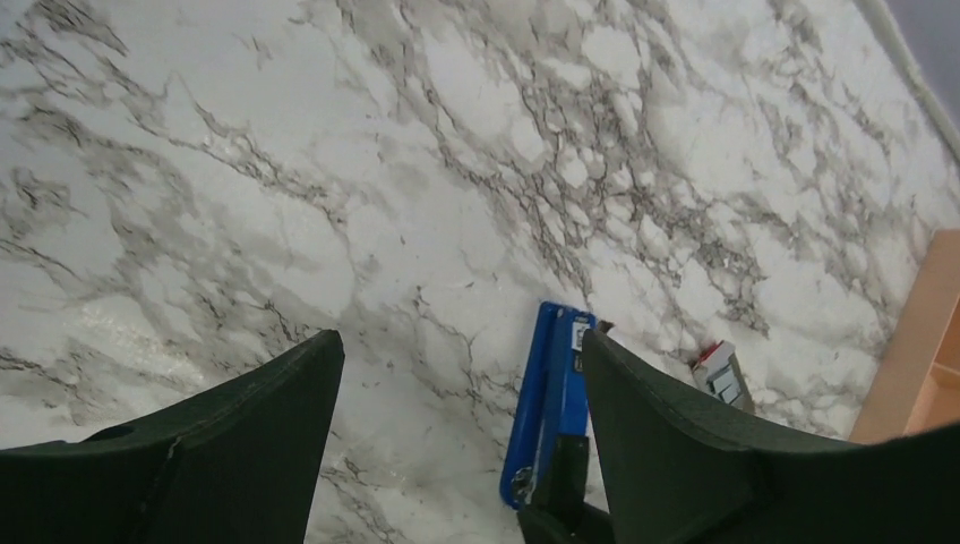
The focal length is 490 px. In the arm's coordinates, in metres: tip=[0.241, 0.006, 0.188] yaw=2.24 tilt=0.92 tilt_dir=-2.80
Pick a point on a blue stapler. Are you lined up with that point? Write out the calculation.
Blue stapler: pixel (551, 402)
Spot straight below the gripper: (363, 302)
Gap right in the image ≈ 0.114 m
Gap up in the image ≈ -0.067 m
Image right, in the arm's axes = (cos(yaw), sin(yaw)) = (cos(2.24), sin(2.24)) = (-0.620, 0.784)
Image up, in the arm's axes = (-sin(yaw), cos(yaw)) = (-0.784, -0.620)
Move = gap right × image right + gap up × image up = 0.114 × (-0.620, 0.784) + (-0.067) × (-0.784, -0.620) = (-0.018, 0.131) m
Goal = tip + move = (0.241, 0.006) + (-0.018, 0.131) = (0.223, 0.137) m
Distance to move = √((-0.018)² + 0.131²) = 0.132 m
Lined up (within 0.02 m)? 0.132 ≥ 0.02, so no
